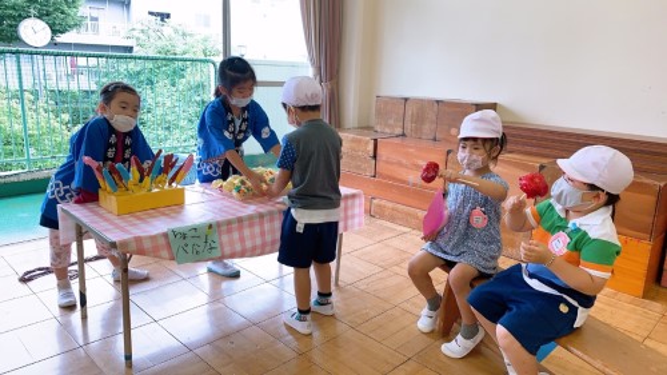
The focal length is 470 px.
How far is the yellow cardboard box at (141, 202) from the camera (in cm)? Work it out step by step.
Endpoints: (98, 202), (184, 199)
Actual span ≈ 35.9 cm
Apparent span = √((184 − 98)² + (202 − 199)²) = 86 px
Depth = focal length × actual span / apparent span = 470 × 35.9 / 86 = 196.2 cm
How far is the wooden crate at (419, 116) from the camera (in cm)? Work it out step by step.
Endpoints: (420, 98), (420, 139)
Actual span ≈ 34.7 cm
Apparent span = 139 − 98 = 41 px
Depth = focal length × actual span / apparent span = 470 × 34.7 / 41 = 397.8 cm
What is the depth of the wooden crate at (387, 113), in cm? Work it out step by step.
Endpoints: (389, 96), (389, 134)
Actual span ≈ 34.8 cm
Apparent span = 134 − 96 = 38 px
Depth = focal length × actual span / apparent span = 470 × 34.8 / 38 = 430.4 cm
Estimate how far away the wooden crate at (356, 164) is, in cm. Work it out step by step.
Endpoints: (341, 163), (375, 166)
Actual span ≈ 30.9 cm
Apparent span = √((375 − 341)² + (166 − 163)²) = 34 px
Depth = focal length × actual span / apparent span = 470 × 30.9 / 34 = 427.1 cm
